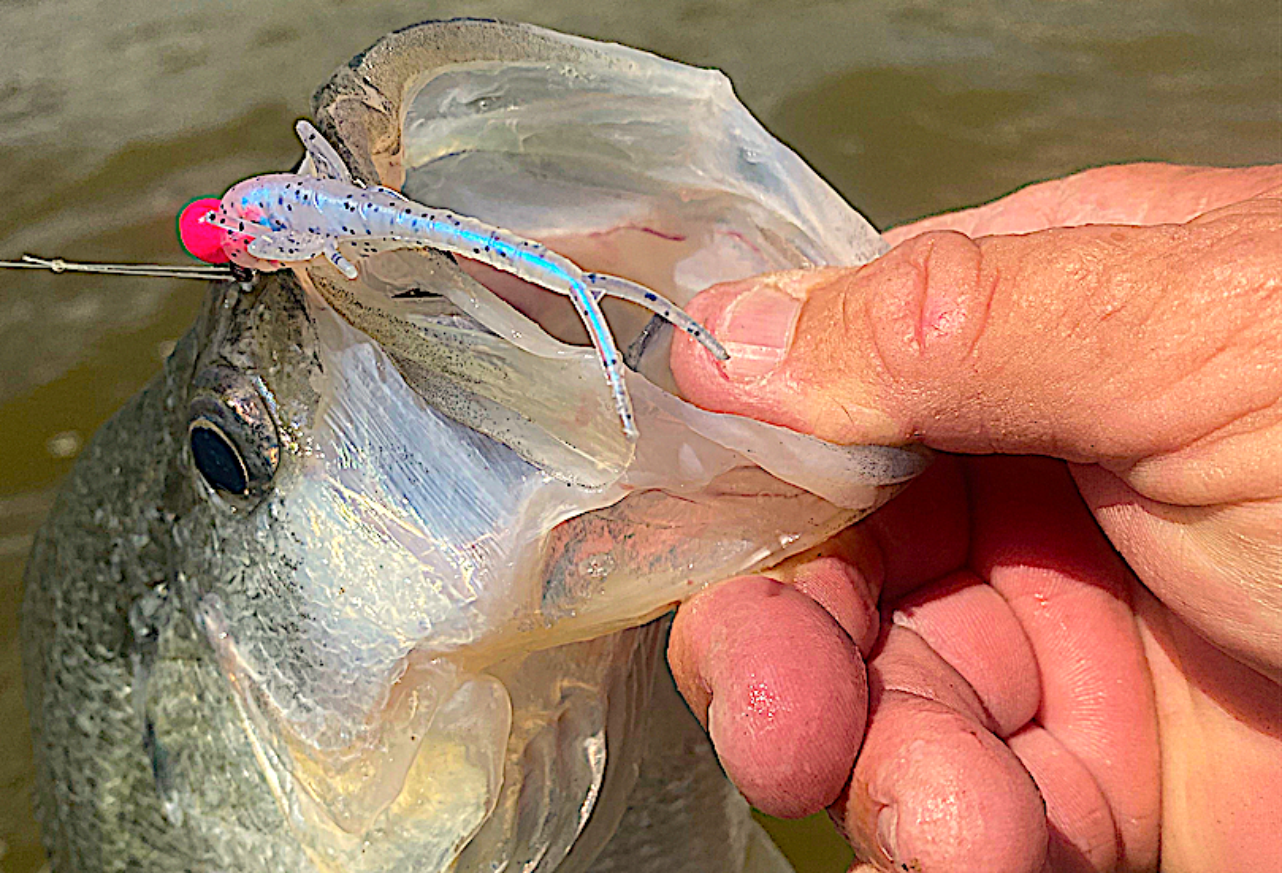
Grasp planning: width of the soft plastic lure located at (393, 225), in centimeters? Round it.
1 cm

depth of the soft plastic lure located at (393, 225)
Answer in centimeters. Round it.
17 cm

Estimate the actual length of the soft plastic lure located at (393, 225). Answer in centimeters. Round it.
6 cm

